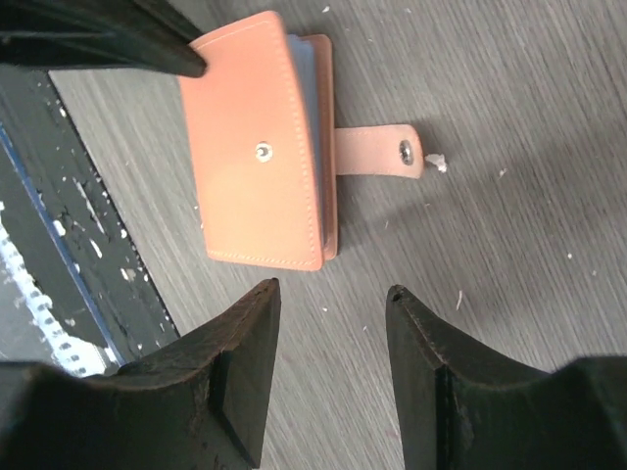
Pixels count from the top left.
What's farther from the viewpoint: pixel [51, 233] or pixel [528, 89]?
Pixel [51, 233]
